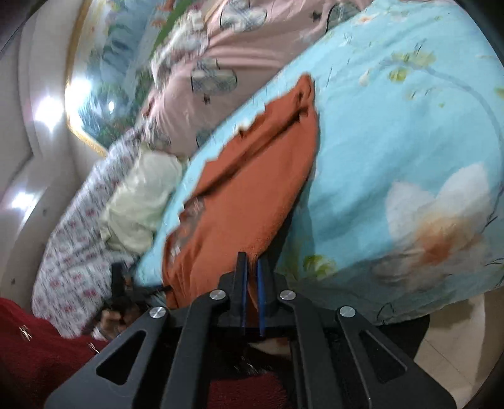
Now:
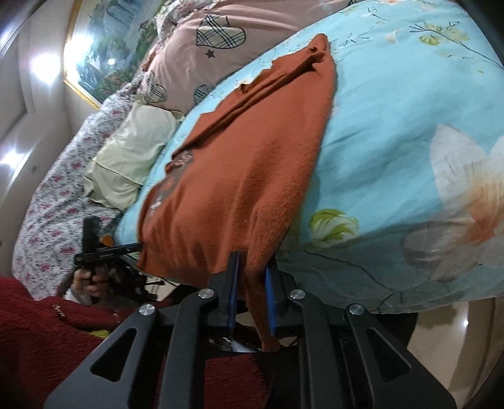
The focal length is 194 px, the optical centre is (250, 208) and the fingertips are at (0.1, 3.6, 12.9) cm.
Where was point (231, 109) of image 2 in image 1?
[234, 160]
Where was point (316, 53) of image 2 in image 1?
[302, 103]
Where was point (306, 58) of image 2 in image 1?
[294, 108]
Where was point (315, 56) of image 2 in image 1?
[301, 108]
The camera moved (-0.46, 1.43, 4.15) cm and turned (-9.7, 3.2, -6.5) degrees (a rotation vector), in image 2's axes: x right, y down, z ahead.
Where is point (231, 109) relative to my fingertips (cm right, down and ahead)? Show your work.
In image 1: (234, 160)
Lens distortion: too large to triangulate
Depth ~ 29.2 cm
Right of the camera ~ -3.2 cm
Down from the camera ~ -16.3 cm
From the fingertips = (right, down, depth) - fingertips = (-3.2, -16.3, 29.2) - (0.1, 3.6, 12.9) = (-3.3, -19.9, 16.3) cm
Between the fingers? no
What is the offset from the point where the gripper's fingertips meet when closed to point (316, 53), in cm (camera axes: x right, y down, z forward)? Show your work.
In image 1: (302, 103)
Lens distortion: too large to triangulate
Depth ~ 16.2 cm
Right of the camera ~ 7.7 cm
Down from the camera ~ -18.0 cm
From the fingertips = (right, down, depth) - fingertips = (7.7, -18.0, 16.2) - (0.1, 3.6, 12.9) = (7.6, -21.6, 3.3) cm
Between the fingers? no
